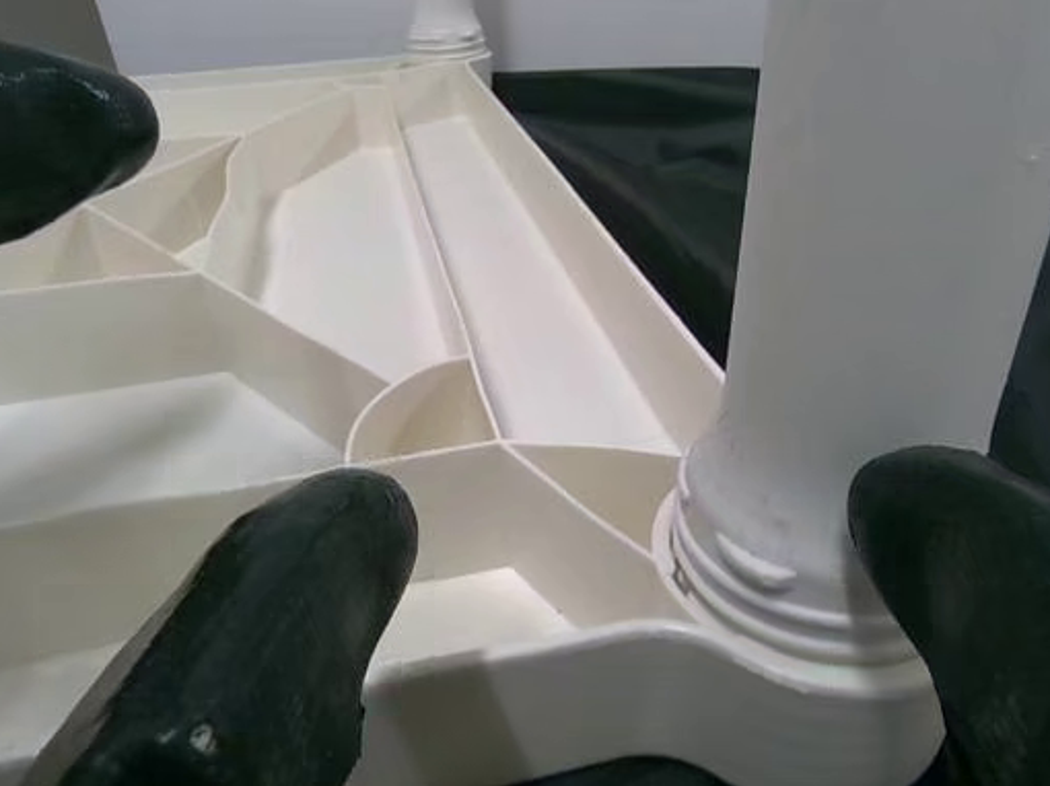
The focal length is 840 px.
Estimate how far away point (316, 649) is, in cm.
6.9
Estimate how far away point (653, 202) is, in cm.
34.8
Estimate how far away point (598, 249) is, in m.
0.261
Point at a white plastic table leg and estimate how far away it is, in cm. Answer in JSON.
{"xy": [929, 64], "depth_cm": 8.2}
